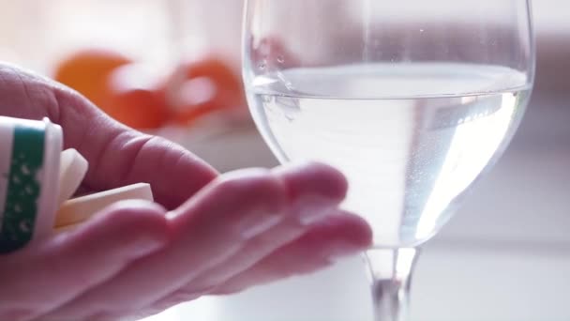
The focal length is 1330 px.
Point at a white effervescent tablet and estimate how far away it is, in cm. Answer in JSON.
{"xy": [99, 203], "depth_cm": 31.4}
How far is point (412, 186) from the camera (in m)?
0.32
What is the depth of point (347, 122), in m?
0.32
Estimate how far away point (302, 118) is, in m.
0.33
